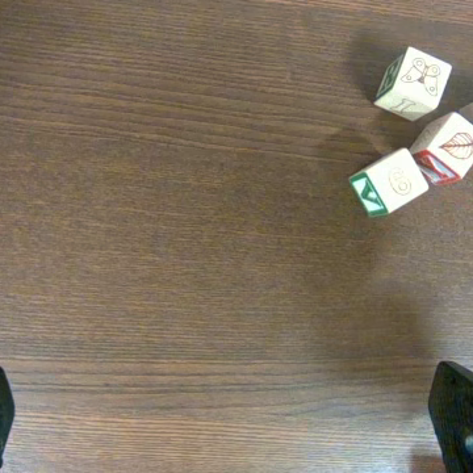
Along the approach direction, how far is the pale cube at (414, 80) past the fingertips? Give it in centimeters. Close to 20.4 cm.
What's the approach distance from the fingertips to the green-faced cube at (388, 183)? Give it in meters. 0.174 m.
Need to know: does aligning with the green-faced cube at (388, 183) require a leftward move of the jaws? No.
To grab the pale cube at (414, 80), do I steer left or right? Right, that's it.
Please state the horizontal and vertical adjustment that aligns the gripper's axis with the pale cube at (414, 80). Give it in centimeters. Move 11.6 cm right and 4.4 cm up.
